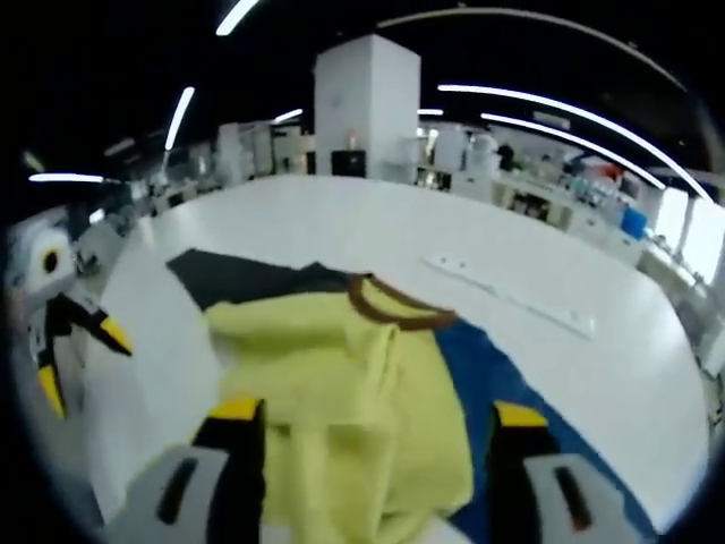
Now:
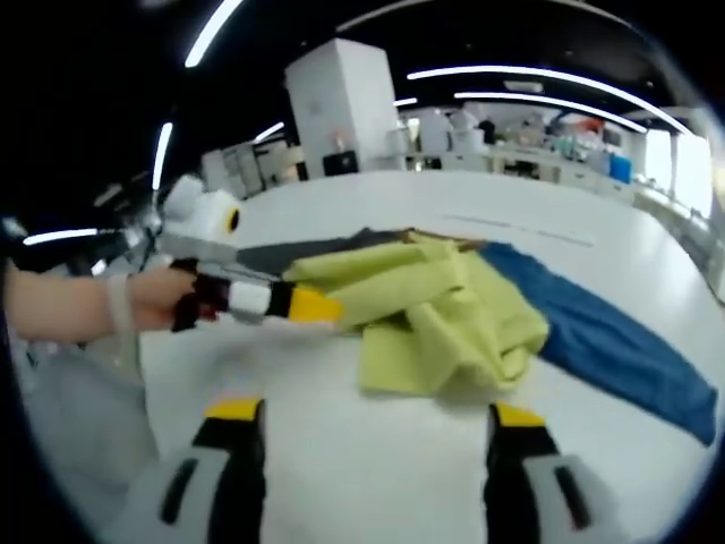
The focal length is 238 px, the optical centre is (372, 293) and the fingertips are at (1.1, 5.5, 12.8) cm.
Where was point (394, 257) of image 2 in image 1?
[312, 335]
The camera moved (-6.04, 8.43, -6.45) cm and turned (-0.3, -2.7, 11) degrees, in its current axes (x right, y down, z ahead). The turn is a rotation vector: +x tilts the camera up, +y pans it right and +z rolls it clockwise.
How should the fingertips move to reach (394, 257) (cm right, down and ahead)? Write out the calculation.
In image 1: (312, 335)
Lens distortion: small
Corrected for the turn = (312, 335) rotated by (0.3, 2.7, -11) degrees = (333, 343)
Parallax in y = 343 - 257 = 86 px
Pixels from centre = 343 - 293 = 50 px
Depth = (focal length * move down - pixels from centre * move ahead) / parallax = (238 * 8.43 - 50 * (-6.45)) / 86 = (2006.34 - (-322.5)) / 86 = 2328.84 / 86 = 27.1 cm
Right of the camera = (x - centre x) * depth / focal length = (394 - 372) * 27.1 / 238 = 2.5 cm
Down from the camera = (y - centre y) * depth / focal length = (257 - 293) * 27.1 / 238 = -4.1 cm
Offset = (right, down, depth) - fingertips = (2.5, -4.1, 27.1) - (1.1, 5.5, 12.8) = (1.4, -9.6, 14.3) cm
Is that point where the fingertips would close? no
